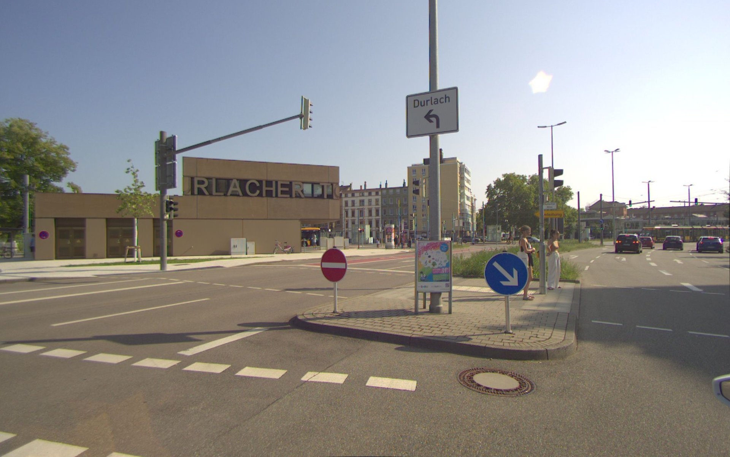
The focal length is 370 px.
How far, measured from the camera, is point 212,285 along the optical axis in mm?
10605

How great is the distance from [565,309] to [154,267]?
55.8 ft

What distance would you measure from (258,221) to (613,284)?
86.0 feet

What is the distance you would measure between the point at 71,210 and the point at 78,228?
1350 mm

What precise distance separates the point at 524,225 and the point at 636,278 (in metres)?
6.63

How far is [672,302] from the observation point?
8.41 metres

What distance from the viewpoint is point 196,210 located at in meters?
29.6

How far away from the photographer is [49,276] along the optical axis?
13.5 metres

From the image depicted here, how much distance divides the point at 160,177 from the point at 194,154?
13.4m

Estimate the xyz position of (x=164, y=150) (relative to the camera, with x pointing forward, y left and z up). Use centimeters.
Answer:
(1728, 941, 357)

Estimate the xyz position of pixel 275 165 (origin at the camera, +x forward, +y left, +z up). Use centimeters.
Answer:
(3198, 788, 544)

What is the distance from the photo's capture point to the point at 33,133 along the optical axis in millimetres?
59743

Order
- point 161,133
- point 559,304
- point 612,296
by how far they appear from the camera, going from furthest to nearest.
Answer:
point 161,133, point 612,296, point 559,304

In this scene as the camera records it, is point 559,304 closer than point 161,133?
Yes

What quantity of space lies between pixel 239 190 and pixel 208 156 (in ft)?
11.4

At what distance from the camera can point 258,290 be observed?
970 centimetres

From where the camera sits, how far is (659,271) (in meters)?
15.3

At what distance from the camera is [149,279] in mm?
11420

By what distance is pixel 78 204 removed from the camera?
87.7 ft

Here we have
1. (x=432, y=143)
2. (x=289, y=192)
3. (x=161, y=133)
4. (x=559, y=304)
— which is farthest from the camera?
(x=289, y=192)

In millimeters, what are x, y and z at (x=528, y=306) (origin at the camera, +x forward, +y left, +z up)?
(7646, -3288, -1471)

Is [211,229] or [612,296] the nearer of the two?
[612,296]
